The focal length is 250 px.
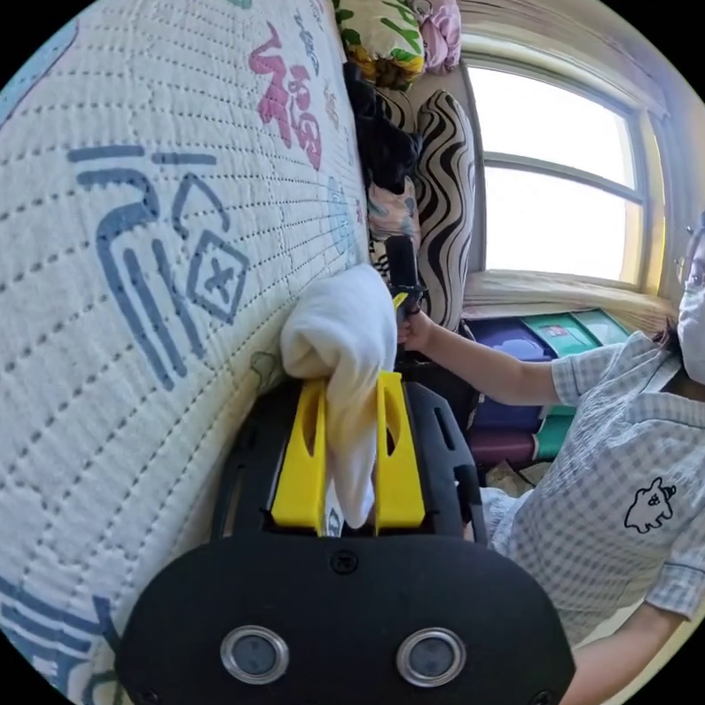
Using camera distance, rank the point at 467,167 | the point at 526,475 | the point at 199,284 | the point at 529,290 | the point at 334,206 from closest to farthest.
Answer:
1. the point at 199,284
2. the point at 334,206
3. the point at 467,167
4. the point at 526,475
5. the point at 529,290

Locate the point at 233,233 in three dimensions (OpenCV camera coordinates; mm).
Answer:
(-55, -56, 102)

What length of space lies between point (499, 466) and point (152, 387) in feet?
4.486

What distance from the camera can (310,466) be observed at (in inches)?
2.88

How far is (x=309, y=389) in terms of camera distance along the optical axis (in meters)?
0.105

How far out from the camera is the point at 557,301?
1.171 metres

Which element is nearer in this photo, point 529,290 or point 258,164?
point 258,164

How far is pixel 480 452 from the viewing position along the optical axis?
1078 millimetres

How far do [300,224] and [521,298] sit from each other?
1.459 meters

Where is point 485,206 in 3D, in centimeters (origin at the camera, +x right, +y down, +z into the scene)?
(77.2, -86.3, 120.0)

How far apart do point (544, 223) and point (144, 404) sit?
2.068 metres

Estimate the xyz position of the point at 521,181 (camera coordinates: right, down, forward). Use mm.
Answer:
(1113, -1148, 1200)

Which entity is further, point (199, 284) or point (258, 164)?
point (258, 164)

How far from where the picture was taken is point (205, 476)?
0.269 feet

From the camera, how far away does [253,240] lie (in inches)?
4.64

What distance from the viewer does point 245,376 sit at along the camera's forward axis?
0.114 m

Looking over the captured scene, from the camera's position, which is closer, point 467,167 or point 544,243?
point 467,167

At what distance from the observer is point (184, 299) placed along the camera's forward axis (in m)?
0.077

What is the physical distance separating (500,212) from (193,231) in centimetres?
183.2

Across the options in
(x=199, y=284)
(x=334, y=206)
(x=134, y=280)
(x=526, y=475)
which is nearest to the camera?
(x=134, y=280)

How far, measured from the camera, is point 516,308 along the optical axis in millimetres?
1207

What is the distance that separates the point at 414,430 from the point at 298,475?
43 mm

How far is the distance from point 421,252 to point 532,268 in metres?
1.259
